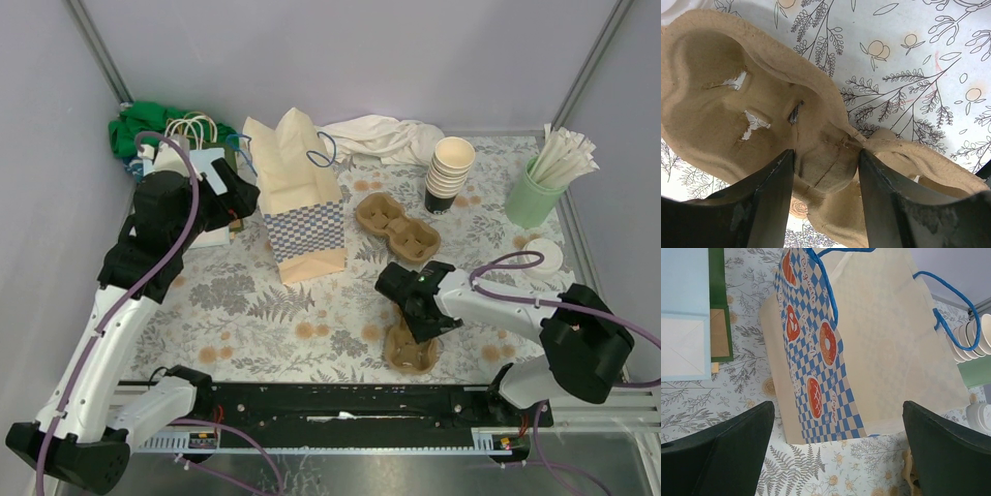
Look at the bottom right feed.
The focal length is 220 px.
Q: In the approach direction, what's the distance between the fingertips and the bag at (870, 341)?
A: Approx. 22.4cm.
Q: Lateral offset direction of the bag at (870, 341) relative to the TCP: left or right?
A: Right.
